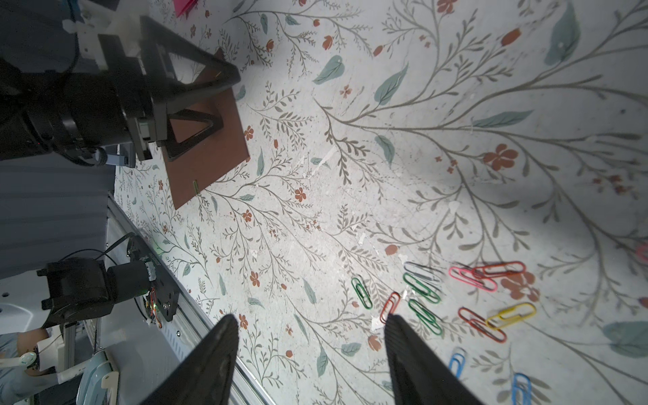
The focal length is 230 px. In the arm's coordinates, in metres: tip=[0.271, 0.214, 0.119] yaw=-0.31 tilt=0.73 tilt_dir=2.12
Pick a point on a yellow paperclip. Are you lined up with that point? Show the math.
Yellow paperclip: at (503, 321)
Going straight down, the gripper lands at: (390, 264)
Error right in the image ~ 0.072 m
Error up in the image ~ -0.023 m
Image right, in the arm's axes = (cos(yaw), sin(yaw)) = (cos(-0.31), sin(-0.31)) = (0.952, -0.305)
Image up, in the arm's axes = (-sin(yaw), cos(yaw)) = (0.305, 0.952)
Move = error right * image right + error up * image up = 0.072 * (0.952, -0.305) + (-0.023) * (0.305, 0.952) = (0.062, -0.044) m
Target = tip + move = (0.271, 0.214) + (0.062, -0.044) = (0.333, 0.170) m
Distance to move = sqrt(0.062**2 + (-0.044)**2) = 0.076 m
Lined up (within 0.02 m)? 0.076 >= 0.02, so no
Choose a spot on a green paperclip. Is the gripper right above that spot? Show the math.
Green paperclip: at (356, 283)
Going straight down, the gripper lands at: (390, 264)
Error right in the image ~ -0.030 m
Error up in the image ~ -0.021 m
Image right, in the arm's axes = (cos(yaw), sin(yaw)) = (cos(-0.31), sin(-0.31)) = (0.952, -0.305)
Image up, in the arm's axes = (-sin(yaw), cos(yaw)) = (0.305, 0.952)
Move = error right * image right + error up * image up = -0.030 * (0.952, -0.305) + (-0.021) * (0.305, 0.952) = (-0.035, -0.011) m
Target = tip + move = (0.271, 0.214) + (-0.035, -0.011) = (0.236, 0.203) m
Distance to move = sqrt((-0.035)**2 + (-0.011)**2) = 0.037 m
Lined up (within 0.02 m)? 0.037 >= 0.02, so no
